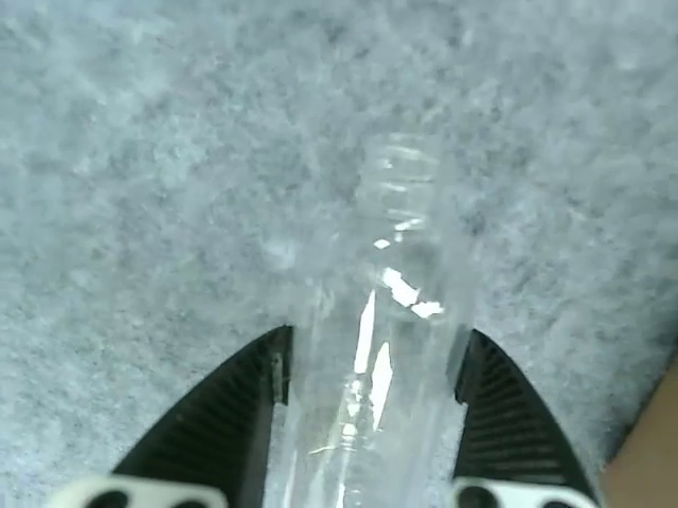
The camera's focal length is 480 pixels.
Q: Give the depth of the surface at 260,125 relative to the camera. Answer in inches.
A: 4
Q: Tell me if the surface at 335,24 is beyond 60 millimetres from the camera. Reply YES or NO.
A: YES
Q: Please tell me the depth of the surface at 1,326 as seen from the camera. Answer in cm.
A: 15
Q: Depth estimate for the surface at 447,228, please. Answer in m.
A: 0.12
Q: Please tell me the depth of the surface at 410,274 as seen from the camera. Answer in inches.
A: 5
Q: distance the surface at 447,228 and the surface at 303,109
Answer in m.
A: 0.05
